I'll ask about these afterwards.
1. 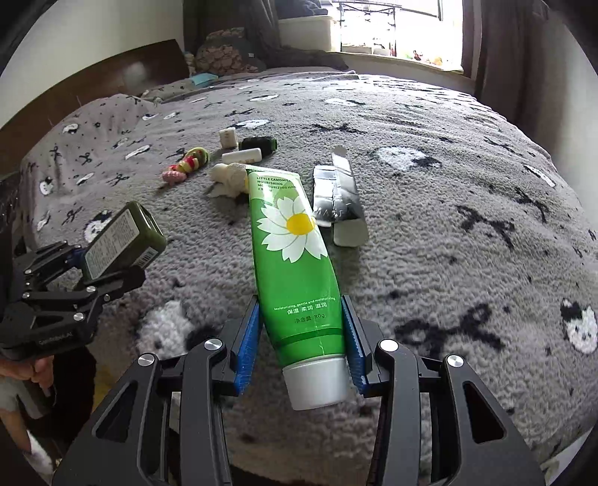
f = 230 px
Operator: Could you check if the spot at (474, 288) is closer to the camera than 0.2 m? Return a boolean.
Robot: true
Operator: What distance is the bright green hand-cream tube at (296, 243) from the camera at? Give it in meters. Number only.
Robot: 0.131
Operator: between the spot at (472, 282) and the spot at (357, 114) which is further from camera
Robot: spot at (357, 114)
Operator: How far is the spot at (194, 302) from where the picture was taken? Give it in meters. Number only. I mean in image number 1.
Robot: 0.156
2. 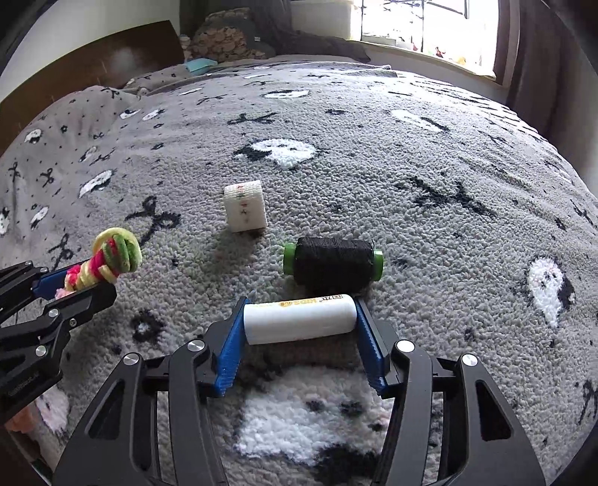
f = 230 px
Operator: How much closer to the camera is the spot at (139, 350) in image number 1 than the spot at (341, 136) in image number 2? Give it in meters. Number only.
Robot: 0.117
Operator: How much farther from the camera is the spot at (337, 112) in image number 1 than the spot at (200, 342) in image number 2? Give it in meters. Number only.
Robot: 0.339
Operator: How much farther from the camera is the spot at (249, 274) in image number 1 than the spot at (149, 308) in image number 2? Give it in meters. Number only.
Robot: 0.043
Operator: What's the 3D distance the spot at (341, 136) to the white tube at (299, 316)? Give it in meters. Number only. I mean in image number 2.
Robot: 0.230
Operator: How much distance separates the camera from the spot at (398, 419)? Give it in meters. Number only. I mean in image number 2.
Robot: 0.044
